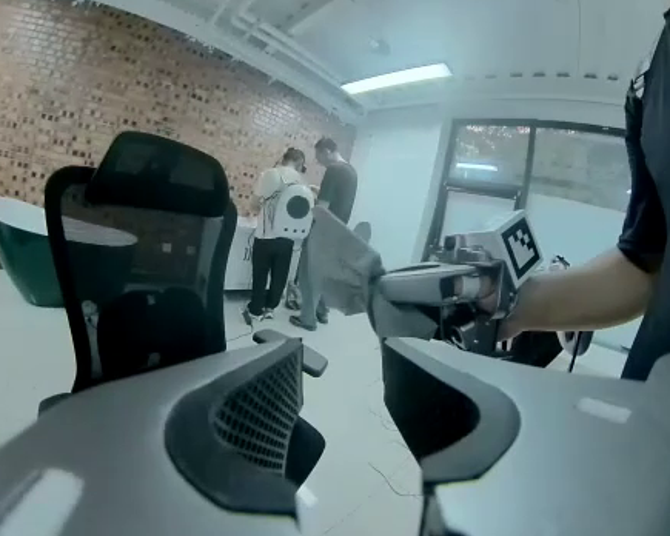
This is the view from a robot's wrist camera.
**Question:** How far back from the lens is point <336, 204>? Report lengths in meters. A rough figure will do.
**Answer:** 1.76 m

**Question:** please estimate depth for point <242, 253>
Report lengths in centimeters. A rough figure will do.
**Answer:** 215 cm

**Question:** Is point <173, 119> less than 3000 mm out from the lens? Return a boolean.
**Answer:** true

